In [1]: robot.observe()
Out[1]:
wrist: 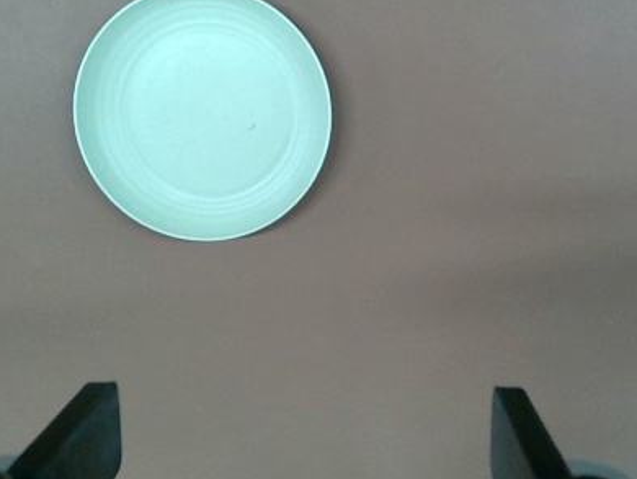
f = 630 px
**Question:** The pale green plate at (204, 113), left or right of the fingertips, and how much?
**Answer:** Left: 121mm.

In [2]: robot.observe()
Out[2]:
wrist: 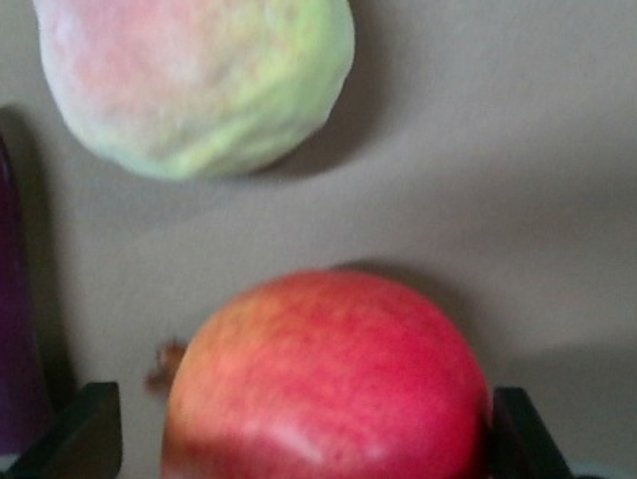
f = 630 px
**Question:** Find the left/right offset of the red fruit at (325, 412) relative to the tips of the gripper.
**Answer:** Right: 5mm.

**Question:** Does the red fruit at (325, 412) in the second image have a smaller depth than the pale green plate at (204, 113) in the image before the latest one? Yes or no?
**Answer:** Yes.

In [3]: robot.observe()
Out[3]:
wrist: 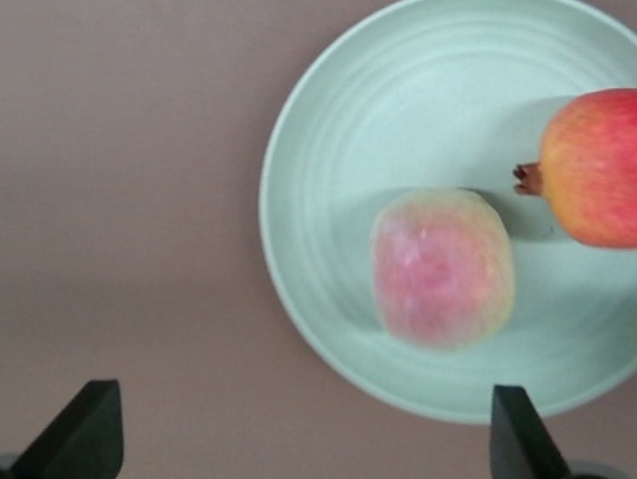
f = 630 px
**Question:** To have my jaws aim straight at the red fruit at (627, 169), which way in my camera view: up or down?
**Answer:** Up.

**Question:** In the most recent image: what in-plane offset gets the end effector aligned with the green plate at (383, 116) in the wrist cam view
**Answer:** Right: 28mm, up: 67mm.

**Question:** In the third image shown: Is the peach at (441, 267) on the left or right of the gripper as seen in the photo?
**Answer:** Right.

